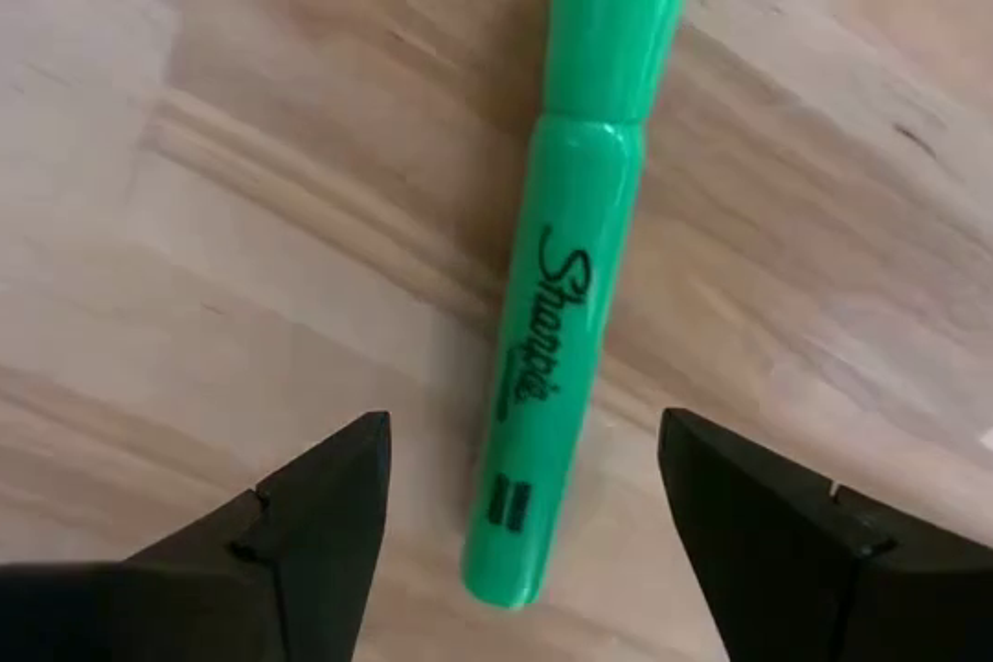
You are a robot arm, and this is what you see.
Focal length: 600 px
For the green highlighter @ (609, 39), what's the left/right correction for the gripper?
0.008 meters right
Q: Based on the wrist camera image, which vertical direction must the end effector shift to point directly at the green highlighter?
Up
